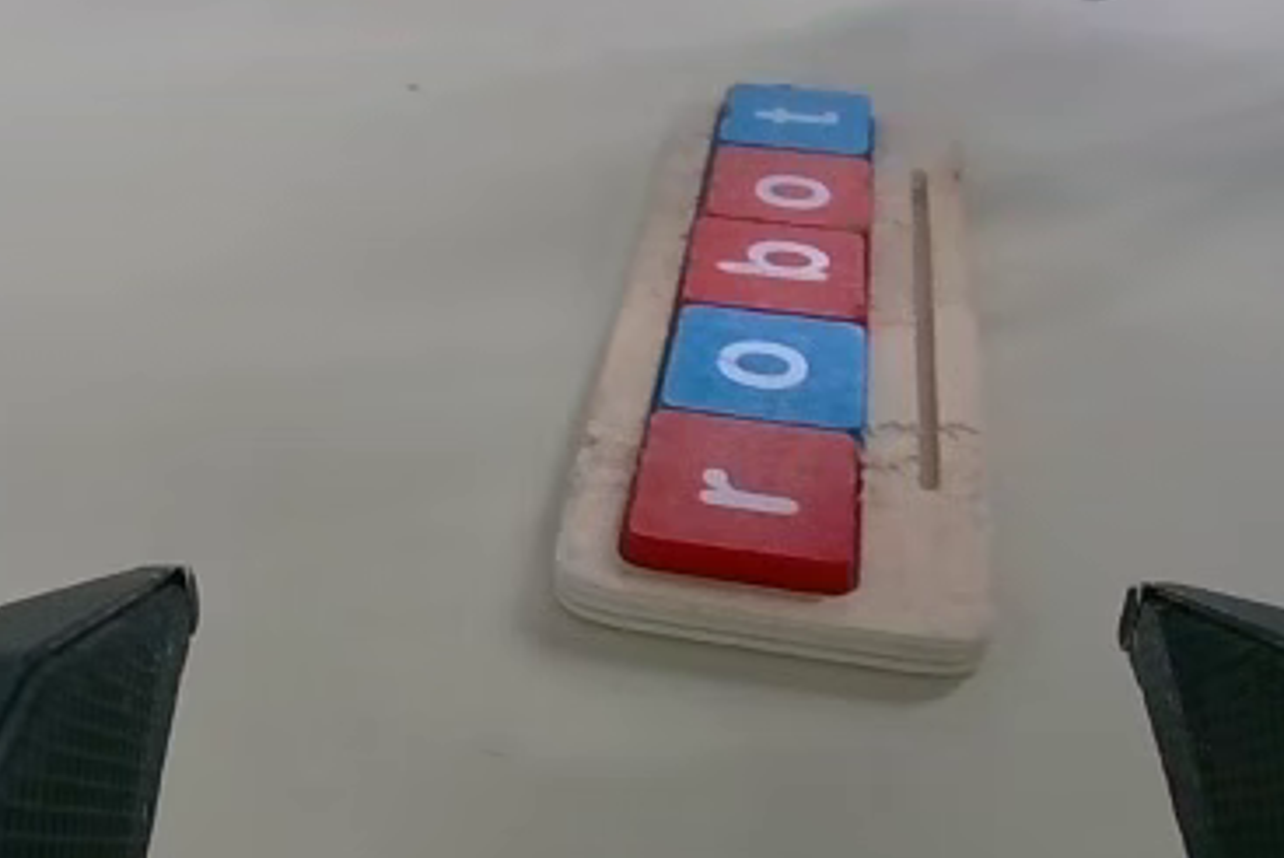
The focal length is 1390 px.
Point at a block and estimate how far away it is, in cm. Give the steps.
Location: (732, 499)
Opposite edges: (633, 487), (859, 517)
Size in pixels = √((859 − 633)² + (517 − 487)²) = 228 px
Actual size ≈ 3.2 cm
Distance from the camera = focal length × actual size ÷ size in pixels = 1390 × 3.2 ÷ 228 = 19.5 cm
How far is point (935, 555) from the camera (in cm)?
19.9
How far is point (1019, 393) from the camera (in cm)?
24.6
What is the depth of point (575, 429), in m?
0.234
